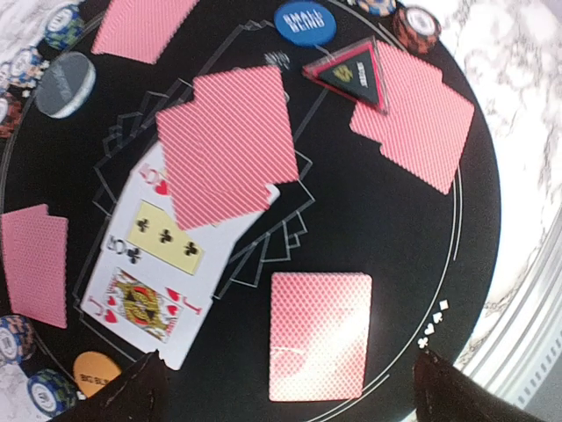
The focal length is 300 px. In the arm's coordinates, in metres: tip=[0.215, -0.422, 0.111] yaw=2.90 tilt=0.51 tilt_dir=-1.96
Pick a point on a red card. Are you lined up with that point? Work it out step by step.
Red card: pixel (320, 311)
Going straight down, the gripper lands at: (278, 312)
Error right in the image ≈ 0.026 m
Error up in the image ≈ -0.001 m
Image right, in the arm's axes = (cos(yaw), sin(yaw)) = (cos(2.90), sin(2.90)) = (-0.971, 0.239)
Image up, in the arm's axes = (-sin(yaw), cos(yaw)) = (-0.239, -0.971)
Move = error right · image right + error up · image up = 0.026 · (-0.971, 0.239) + (-0.001) · (-0.239, -0.971) = (-0.025, 0.007) m
New position = tip + move = (0.215, -0.422) + (-0.025, 0.007) = (0.190, -0.415) m
Distance to move = √((-0.025)² + 0.007²) = 0.026 m
Lined up (within 0.02 m)? 0.026 ≥ 0.02, so no
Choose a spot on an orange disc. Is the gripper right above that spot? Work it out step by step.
Orange disc: pixel (97, 369)
Going straight down, the gripper lands at: (278, 312)
Error right in the image ≈ -0.142 m
Error up in the image ≈ -0.055 m
Image right, in the arm's axes = (cos(yaw), sin(yaw)) = (cos(2.90), sin(2.90)) = (-0.971, 0.239)
Image up, in the arm's axes = (-sin(yaw), cos(yaw)) = (-0.239, -0.971)
Move = error right · image right + error up · image up = -0.142 · (-0.971, 0.239) + (-0.055) · (-0.239, -0.971) = (0.151, 0.019) m
New position = tip + move = (0.215, -0.422) + (0.151, 0.019) = (0.366, -0.403) m
Distance to move = √(0.151² + 0.019²) = 0.152 m
Lined up (within 0.02 m)? 0.152 ≥ 0.02, so no
